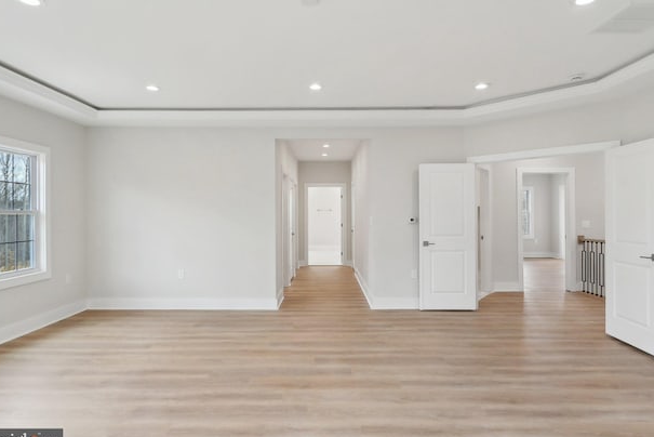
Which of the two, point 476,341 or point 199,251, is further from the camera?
point 199,251

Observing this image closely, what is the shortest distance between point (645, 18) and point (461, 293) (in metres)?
3.40

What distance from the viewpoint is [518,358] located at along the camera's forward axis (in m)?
3.20

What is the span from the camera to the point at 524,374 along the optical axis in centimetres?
286

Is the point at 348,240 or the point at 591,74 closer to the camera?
the point at 591,74

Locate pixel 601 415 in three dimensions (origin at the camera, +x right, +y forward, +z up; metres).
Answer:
(1.78, 2.25, -1.28)

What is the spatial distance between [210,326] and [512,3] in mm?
4213

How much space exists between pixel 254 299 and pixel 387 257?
195 cm

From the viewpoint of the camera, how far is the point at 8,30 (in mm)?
2728

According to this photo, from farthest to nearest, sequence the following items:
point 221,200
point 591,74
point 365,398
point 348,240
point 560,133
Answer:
point 348,240 > point 221,200 > point 560,133 > point 591,74 > point 365,398

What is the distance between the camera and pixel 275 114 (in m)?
4.57

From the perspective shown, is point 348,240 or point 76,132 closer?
point 76,132

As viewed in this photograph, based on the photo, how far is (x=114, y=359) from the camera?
3.25 metres

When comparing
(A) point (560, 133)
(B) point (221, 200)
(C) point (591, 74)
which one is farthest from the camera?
(B) point (221, 200)

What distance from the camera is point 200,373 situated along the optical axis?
2.95 m

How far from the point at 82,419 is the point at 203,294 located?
273 centimetres

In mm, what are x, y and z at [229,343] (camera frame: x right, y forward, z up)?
(-997, 3664, -1283)

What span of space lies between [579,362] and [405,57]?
310 cm

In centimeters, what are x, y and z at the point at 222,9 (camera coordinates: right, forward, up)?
(-71, 244, 141)

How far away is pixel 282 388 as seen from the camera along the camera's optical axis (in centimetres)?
267

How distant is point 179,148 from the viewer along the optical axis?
500cm

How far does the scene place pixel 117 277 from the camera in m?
5.02

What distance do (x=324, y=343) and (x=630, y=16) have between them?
363 centimetres
